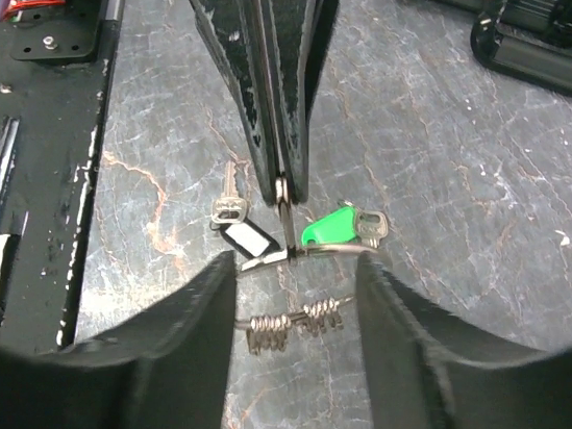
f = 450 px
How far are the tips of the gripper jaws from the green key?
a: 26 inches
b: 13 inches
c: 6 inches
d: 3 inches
c
